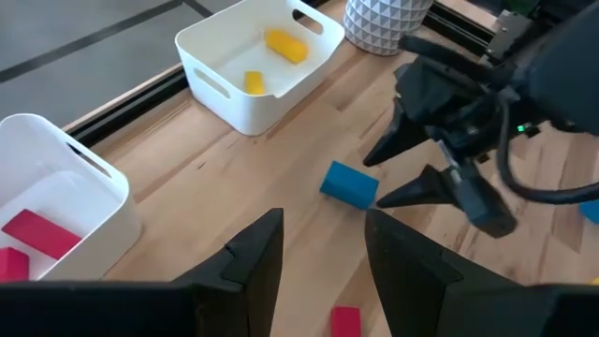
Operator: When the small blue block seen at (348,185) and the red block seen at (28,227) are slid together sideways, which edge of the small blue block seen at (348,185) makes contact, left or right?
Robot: Left.
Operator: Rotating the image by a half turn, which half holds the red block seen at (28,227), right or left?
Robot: Right.
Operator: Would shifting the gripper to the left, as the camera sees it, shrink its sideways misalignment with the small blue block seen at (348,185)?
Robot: No.
